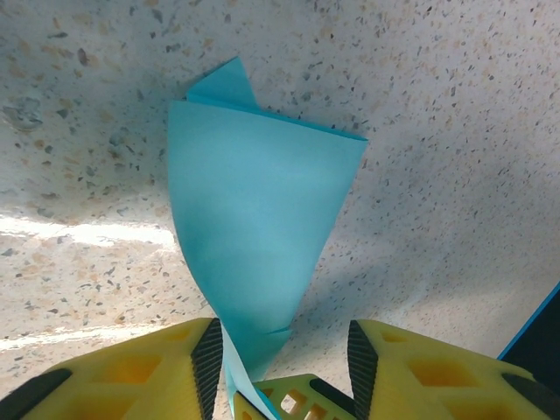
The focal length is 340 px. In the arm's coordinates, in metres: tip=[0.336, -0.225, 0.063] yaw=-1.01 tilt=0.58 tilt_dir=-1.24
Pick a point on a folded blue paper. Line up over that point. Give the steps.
Folded blue paper: at (254, 228)
Spot straight below the gripper: (213, 237)
Error right in the image ≈ 0.017 m
Error up in the image ≈ -0.003 m
Image right, in the arm's axes = (cos(yaw), sin(yaw)) = (cos(-1.01), sin(-1.01)) = (0.532, -0.847)
Image up, in the arm's axes = (-sin(yaw), cos(yaw)) = (0.847, 0.532)
Move = error right * image right + error up * image up = 0.017 * (0.532, -0.847) + (-0.003) * (0.847, 0.532) = (0.007, -0.016) m
Goal = tip + move = (0.336, -0.225) + (0.007, -0.016) = (0.343, -0.241) m
Distance to move = sqrt(0.007^2 + (-0.016)^2) = 0.017 m
Lined up before moving (within 0.02 m)? 0.017 < 0.02, so yes
